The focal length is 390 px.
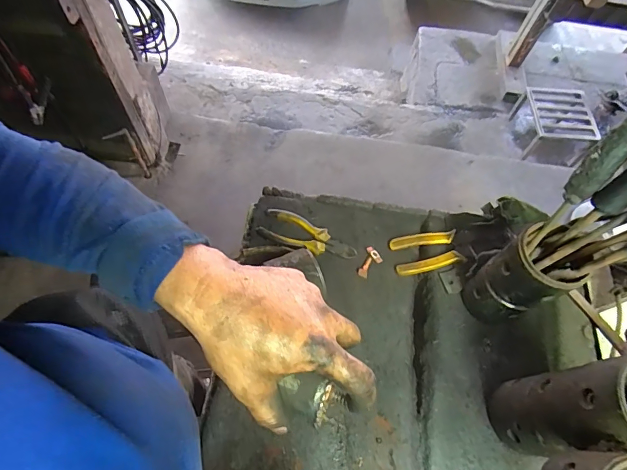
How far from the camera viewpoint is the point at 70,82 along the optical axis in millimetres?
1242

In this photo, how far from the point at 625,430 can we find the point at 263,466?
0.380m

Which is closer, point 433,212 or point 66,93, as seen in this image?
point 433,212

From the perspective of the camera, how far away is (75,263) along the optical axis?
11.88 inches

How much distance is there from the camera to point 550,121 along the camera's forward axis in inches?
82.06

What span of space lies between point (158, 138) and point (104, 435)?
5.228 ft

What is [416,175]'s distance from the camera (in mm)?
1803

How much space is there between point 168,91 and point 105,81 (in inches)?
41.49

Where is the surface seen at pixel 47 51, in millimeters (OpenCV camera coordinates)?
(-800, -550, 1155)

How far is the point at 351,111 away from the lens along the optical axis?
2219mm

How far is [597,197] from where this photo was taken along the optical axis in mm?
407

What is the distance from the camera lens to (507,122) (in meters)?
2.289

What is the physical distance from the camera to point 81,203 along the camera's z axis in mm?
289

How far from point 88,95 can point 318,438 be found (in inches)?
51.10

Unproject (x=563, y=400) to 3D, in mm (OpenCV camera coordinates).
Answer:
(247, 164, 395)

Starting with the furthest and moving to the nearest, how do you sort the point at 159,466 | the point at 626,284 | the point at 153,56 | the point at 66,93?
1. the point at 153,56
2. the point at 66,93
3. the point at 626,284
4. the point at 159,466

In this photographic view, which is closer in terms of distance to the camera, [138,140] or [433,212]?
[433,212]

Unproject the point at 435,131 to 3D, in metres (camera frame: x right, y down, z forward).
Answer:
(0.676, -0.578, 2.201)

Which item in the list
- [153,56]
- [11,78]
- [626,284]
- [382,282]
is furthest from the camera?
[153,56]

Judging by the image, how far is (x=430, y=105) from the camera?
2.263 meters

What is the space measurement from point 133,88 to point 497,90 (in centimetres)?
202.6

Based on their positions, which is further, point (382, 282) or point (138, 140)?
point (138, 140)

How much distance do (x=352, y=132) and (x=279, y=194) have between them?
161.5 centimetres
